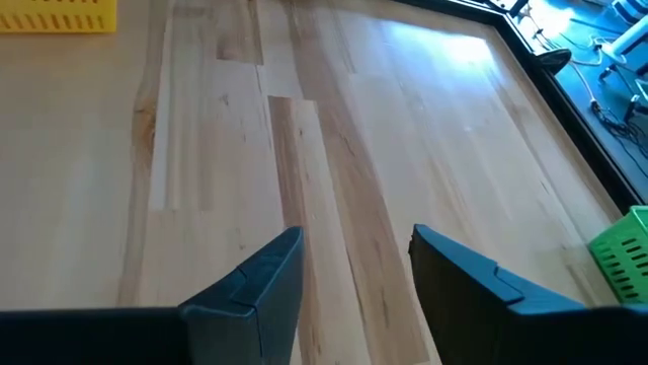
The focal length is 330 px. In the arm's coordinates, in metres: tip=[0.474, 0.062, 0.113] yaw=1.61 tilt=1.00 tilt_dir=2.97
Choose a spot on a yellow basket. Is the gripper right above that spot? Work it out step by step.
Yellow basket: at (42, 20)
Where the gripper would land: (289, 317)
Gap right in the image ~ -0.202 m
Gap up in the image ~ 0.185 m
Image right, in the arm's axes = (cos(yaw), sin(yaw)) = (cos(1.61), sin(1.61)) = (-0.039, 0.999)
Image up, in the arm's axes = (-sin(yaw), cos(yaw)) = (-0.999, -0.039)
Move = gap right * image right + gap up * image up = -0.202 * (-0.039, 0.999) + 0.185 * (-0.999, -0.039) = (-0.177, -0.209) m
Goal = tip + move = (0.474, 0.062) + (-0.177, -0.209) = (0.297, -0.147) m
Distance to move = sqrt((-0.177)**2 + (-0.209)**2) = 0.274 m
Lined up (within 0.02 m)? 0.274 >= 0.02, so no
